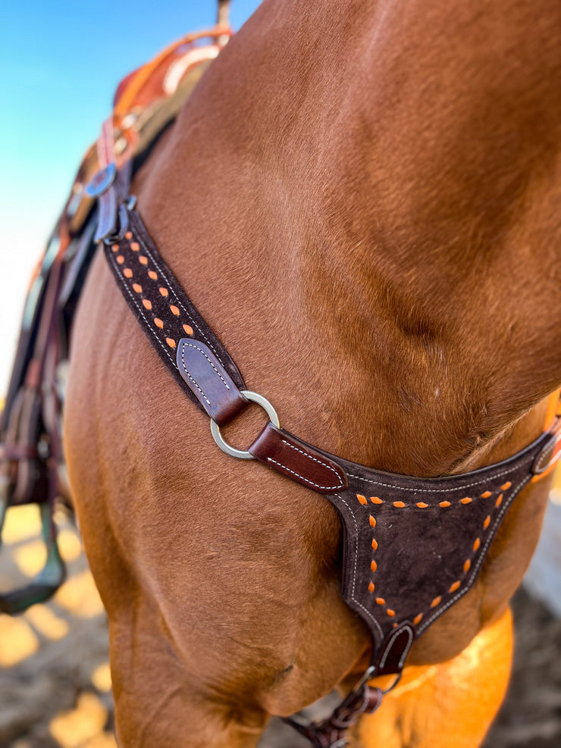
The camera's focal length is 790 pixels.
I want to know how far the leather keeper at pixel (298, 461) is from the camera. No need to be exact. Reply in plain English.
Maybe 70 cm.
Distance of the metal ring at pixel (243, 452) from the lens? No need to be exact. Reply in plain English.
About 72 cm from the camera.
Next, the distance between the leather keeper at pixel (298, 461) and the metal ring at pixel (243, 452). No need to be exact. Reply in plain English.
The distance is about 5 cm.
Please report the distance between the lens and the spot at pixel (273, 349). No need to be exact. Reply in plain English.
Somewhere near 71 cm.
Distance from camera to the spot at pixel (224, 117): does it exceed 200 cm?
No
